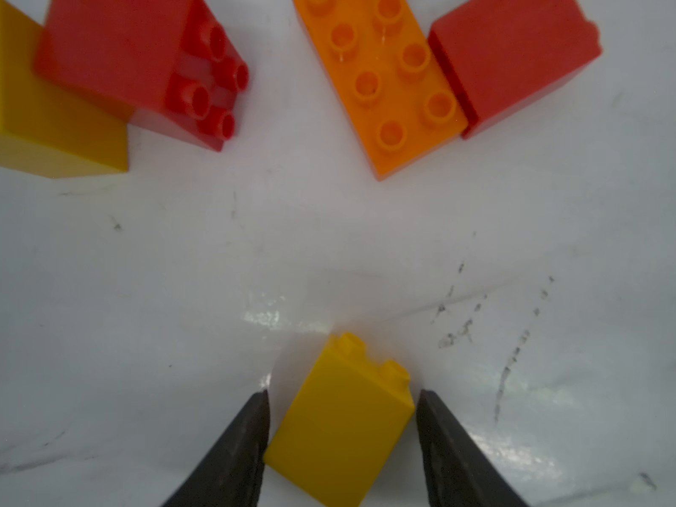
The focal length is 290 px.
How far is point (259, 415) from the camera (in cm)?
8.6
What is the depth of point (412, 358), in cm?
9.8
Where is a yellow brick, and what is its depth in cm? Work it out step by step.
Location: (349, 414)
Edge pixels: (296, 395), (391, 450)
Size in pixels = sqrt((391 - 296)^2 + (450 - 395)^2) = 110 px
Actual size ≈ 3.1 cm
Depth = focal length * actual size / size in pixels = 290 * 3.1 / 110 = 8.2 cm
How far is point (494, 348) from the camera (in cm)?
9.6
